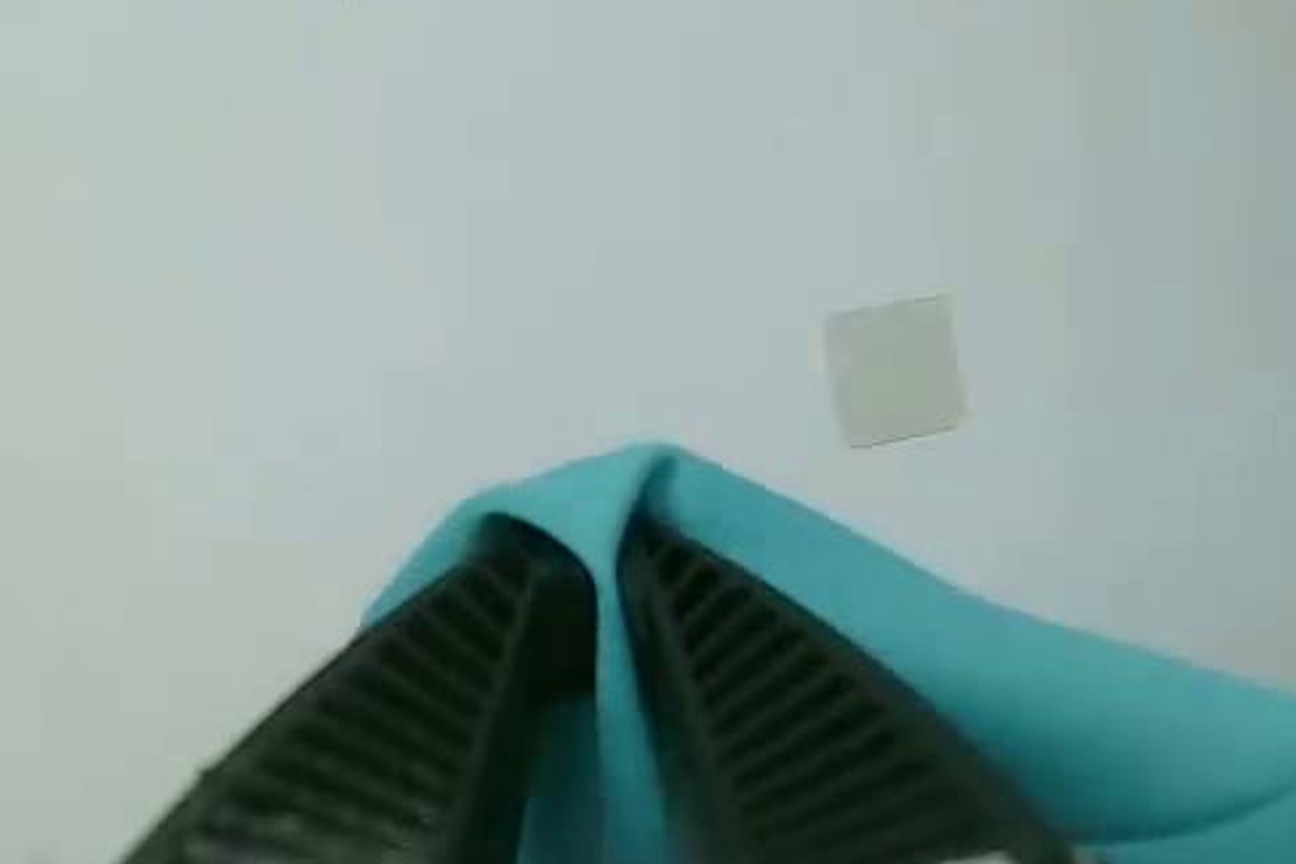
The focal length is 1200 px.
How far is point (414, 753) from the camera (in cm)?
9.4
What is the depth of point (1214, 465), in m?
0.511
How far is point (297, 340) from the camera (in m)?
0.412
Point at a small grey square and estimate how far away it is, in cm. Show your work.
Location: (894, 369)
Opposite edges: (882, 304), (906, 438)
Apparent span = √((906 − 882)² + (438 − 304)²) = 136 px
Actual span ≈ 5.3 cm
Distance from the camera = focal length × actual span / apparent span = 1200 × 5.3 / 136 = 46.8 cm
